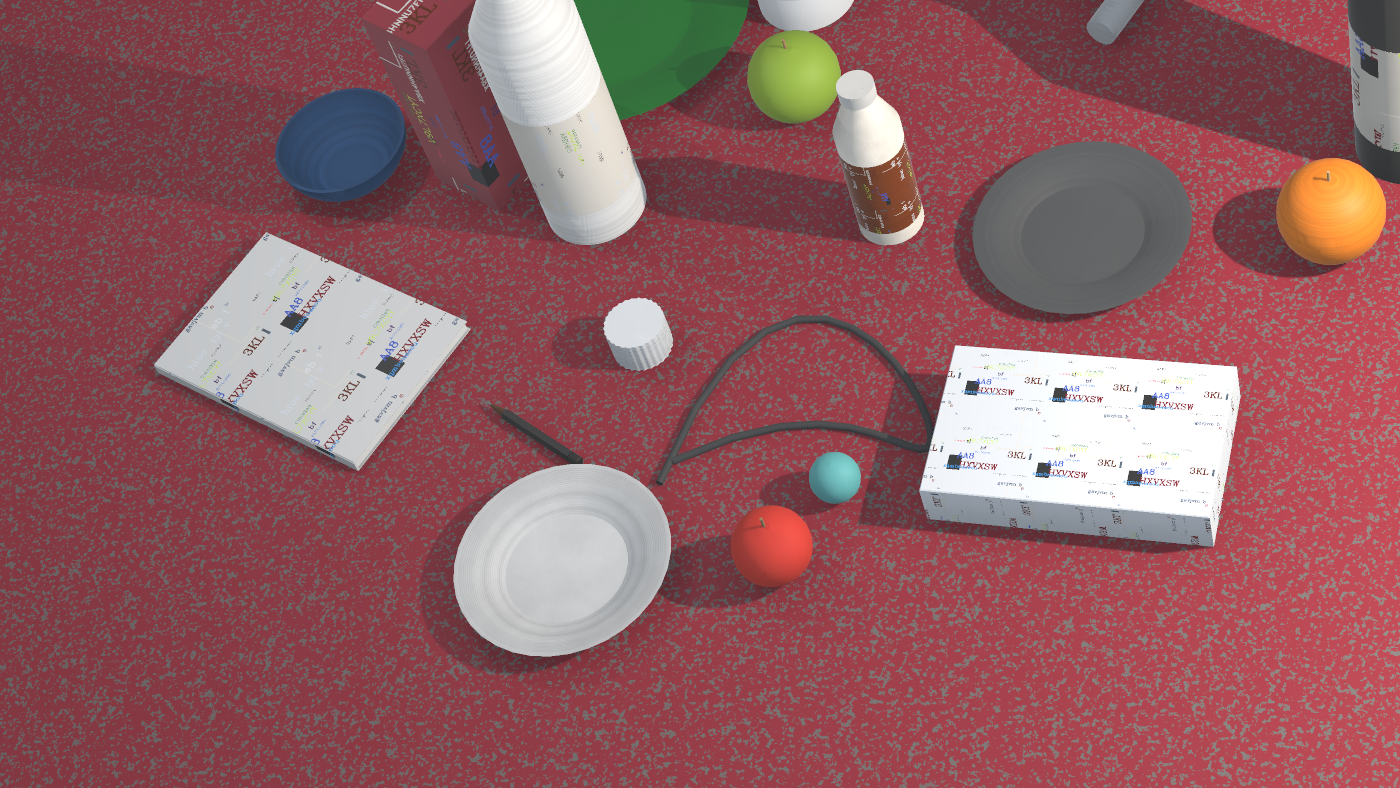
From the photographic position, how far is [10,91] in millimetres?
2589

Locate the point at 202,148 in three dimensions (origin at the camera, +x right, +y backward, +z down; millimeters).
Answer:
(-453, -2487, -223)

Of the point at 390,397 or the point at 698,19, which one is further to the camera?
the point at 698,19

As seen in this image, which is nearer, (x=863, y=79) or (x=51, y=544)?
(x=863, y=79)

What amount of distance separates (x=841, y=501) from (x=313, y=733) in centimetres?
44.2

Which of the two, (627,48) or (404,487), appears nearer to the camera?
(404,487)

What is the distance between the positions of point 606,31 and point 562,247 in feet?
0.79

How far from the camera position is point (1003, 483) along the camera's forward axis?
2.03 metres

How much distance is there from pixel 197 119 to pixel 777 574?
2.625 ft

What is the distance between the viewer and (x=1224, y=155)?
2216mm

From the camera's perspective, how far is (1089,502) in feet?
6.58

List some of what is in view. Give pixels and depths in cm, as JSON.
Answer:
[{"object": "pencil", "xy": [538, 435], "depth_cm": 219.9}, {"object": "box", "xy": [447, 95], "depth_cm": 223.9}]

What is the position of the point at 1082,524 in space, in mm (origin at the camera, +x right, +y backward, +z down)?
(284, -2029, 97)

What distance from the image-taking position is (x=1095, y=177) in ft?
7.30

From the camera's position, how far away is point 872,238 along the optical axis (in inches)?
88.25

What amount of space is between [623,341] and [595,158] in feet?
0.51

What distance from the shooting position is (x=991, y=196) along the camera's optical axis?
2.23 meters

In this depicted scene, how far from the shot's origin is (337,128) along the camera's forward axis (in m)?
2.44
